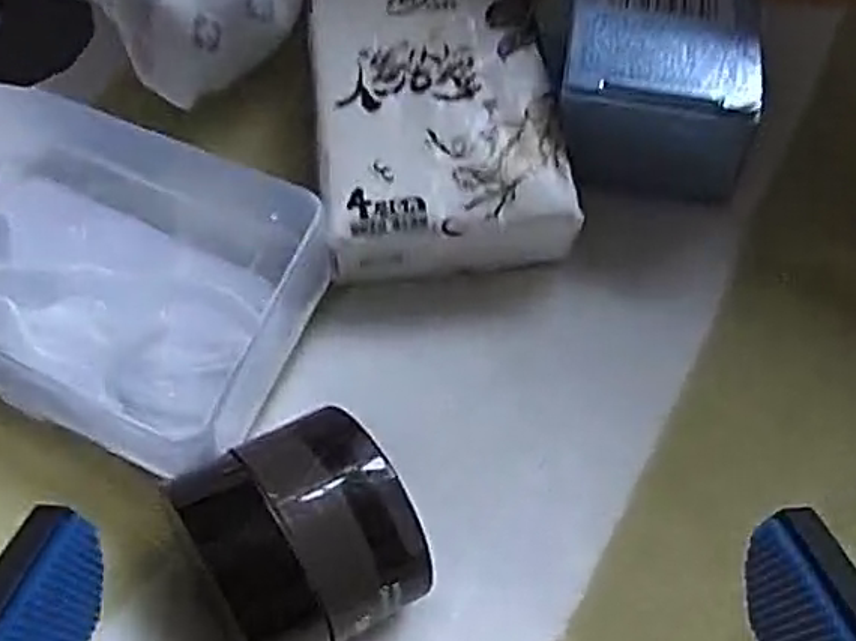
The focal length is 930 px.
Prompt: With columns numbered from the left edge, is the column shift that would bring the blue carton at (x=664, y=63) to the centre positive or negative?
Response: Negative.

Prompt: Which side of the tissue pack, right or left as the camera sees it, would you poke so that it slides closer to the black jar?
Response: Right.

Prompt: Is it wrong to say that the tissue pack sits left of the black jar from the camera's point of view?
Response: Yes.

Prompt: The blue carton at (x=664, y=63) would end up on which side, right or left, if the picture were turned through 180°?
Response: Left.

